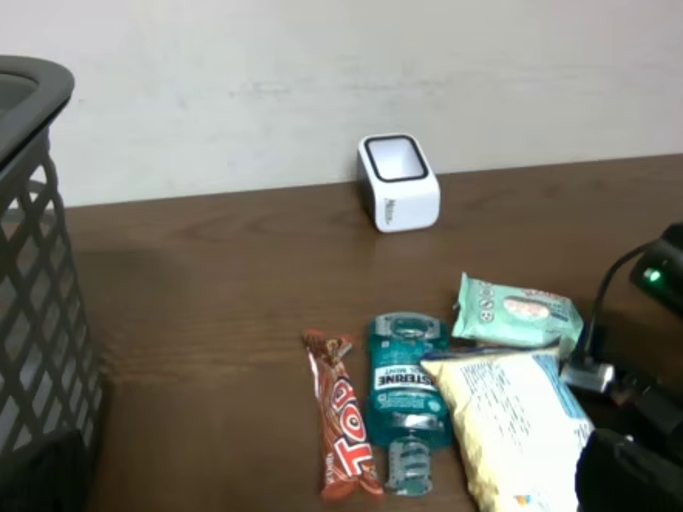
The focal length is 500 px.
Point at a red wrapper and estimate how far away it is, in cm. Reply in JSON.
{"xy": [348, 457], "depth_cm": 37.8}
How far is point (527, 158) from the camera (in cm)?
80.5
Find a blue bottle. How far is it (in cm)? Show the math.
Pixel: (410, 427)
Endpoints: (368, 404), (444, 404)
Size in the image = 444 - 368 = 76 px
True size: about 6.1 cm
Depth = focal length * true size / size in the image = 500 * 6.1 / 76 = 40.1 cm
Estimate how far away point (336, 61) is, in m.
0.657
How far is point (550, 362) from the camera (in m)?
0.419
